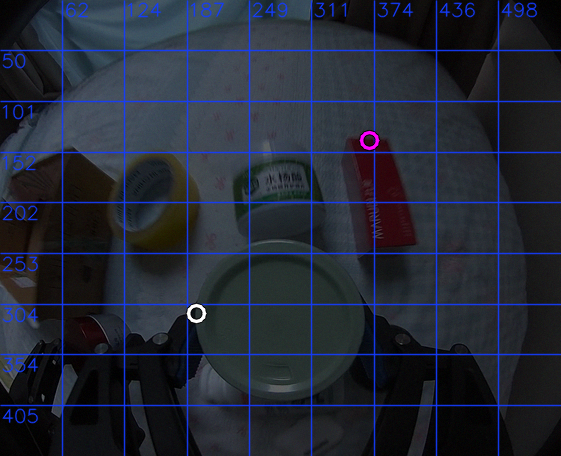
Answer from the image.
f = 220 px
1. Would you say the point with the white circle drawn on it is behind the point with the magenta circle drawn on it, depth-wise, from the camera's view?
no
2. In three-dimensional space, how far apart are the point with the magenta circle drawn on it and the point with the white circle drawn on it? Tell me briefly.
I'd say 19.5 centimeters.
